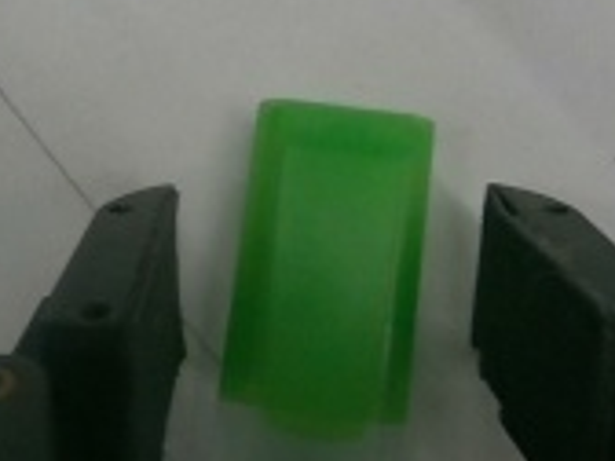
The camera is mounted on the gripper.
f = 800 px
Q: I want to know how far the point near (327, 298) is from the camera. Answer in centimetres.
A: 9.9
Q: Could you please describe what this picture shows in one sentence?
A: A green, roughly rectangular object with a slightly translucent look lies on a pale grey-white surface between two dark gripper fingers.
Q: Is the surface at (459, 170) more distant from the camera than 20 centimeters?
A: No.
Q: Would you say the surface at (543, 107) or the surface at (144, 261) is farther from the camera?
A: surface at (543, 107)
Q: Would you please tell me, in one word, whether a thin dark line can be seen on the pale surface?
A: Yes
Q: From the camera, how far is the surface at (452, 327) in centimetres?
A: 11.3
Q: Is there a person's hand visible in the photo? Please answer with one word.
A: No
